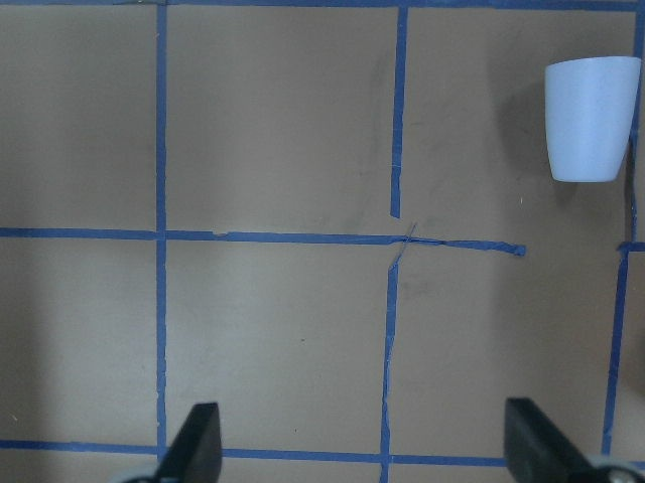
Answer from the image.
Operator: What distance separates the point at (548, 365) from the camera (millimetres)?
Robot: 498 mm
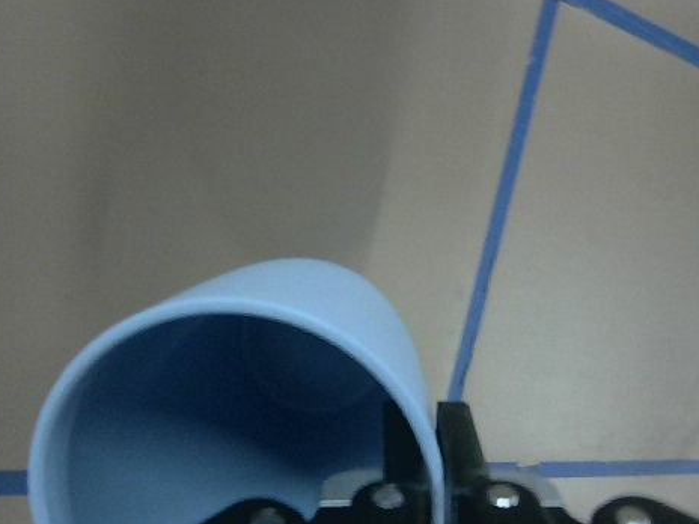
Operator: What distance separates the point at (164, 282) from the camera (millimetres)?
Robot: 265 mm
